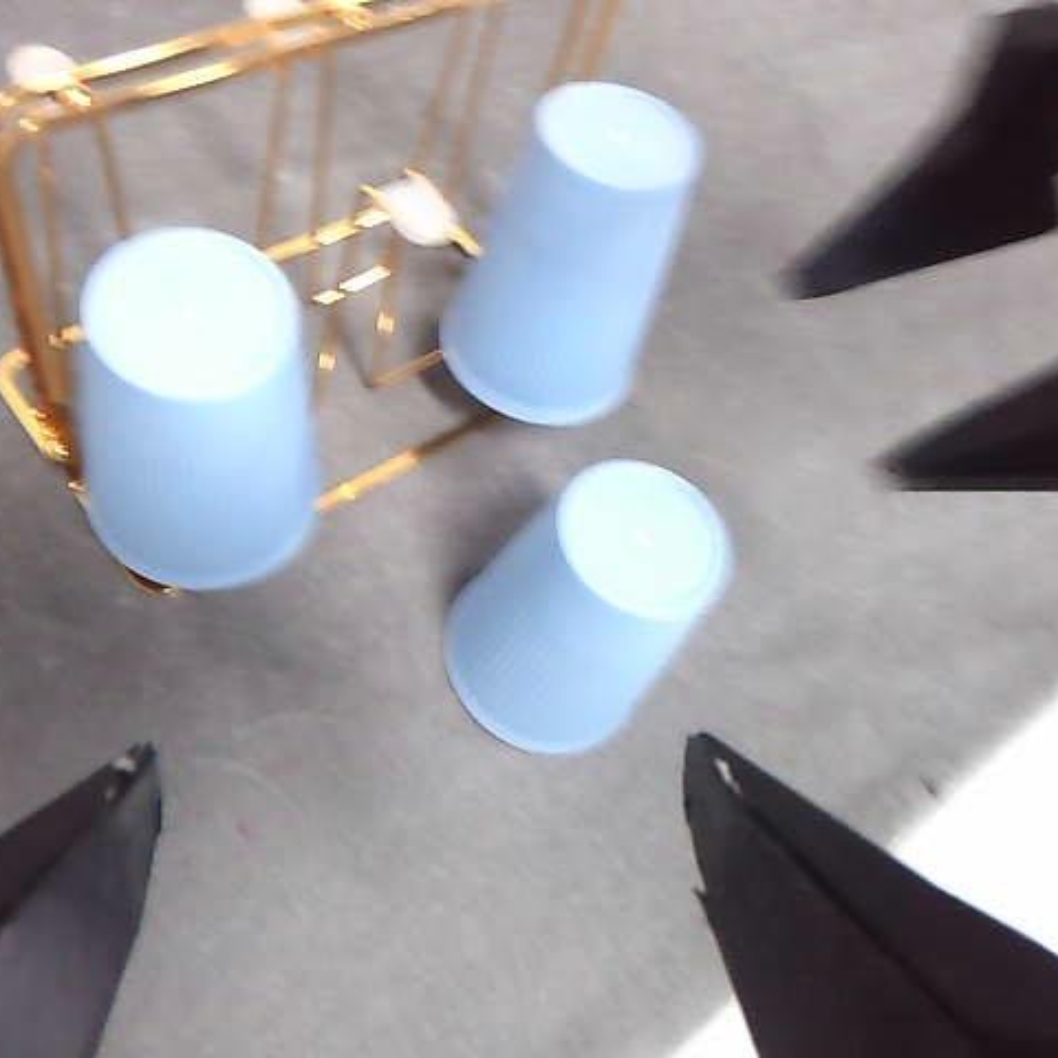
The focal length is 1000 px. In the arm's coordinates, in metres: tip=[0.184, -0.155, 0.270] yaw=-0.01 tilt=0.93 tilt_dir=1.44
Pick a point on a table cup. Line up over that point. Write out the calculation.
Table cup: at (587, 607)
Going straight down, the gripper lands at: (311, 1021)
Error right in the picture ≈ 0.072 m
Error up in the picture ≈ 0.103 m
Picture right, in the arm's axes = (cos(yaw), sin(yaw)) = (cos(-0.01), sin(-0.01)) = (1.000, -0.010)
Picture up, in the arm's axes = (-sin(yaw), cos(yaw)) = (0.010, 1.000)
Move = error right · picture right + error up · picture up = 0.072 · (1.000, -0.010) + 0.103 · (0.010, 1.000) = (0.073, 0.102) m
New position = tip + move = (0.184, -0.155) + (0.073, 0.102) = (0.257, -0.053) m
Distance to move = √(0.073² + 0.102²) = 0.125 m
Lined up already (within 0.02 m)? 0.125 ≥ 0.02, so no
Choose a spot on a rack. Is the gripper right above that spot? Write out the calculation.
Rack: at (7, 210)
Going straight down, the gripper lands at: (311, 1021)
Error right in the picture ≈ -0.105 m
Error up in the picture ≈ 0.186 m
Picture right, in the arm's axes = (cos(yaw), sin(yaw)) = (cos(-0.01), sin(-0.01)) = (1.000, -0.010)
Picture up, in the arm's axes = (-sin(yaw), cos(yaw)) = (0.010, 1.000)
Move = error right · picture right + error up · picture up = -0.105 · (1.000, -0.010) + 0.186 · (0.010, 1.000) = (-0.103, 0.187) m
New position = tip + move = (0.184, -0.155) + (-0.103, 0.187) = (0.081, 0.032) m
Distance to move = √((-0.103)² + 0.187²) = 0.213 m
Lined up (within 0.02 m)? 0.213 ≥ 0.02, so no
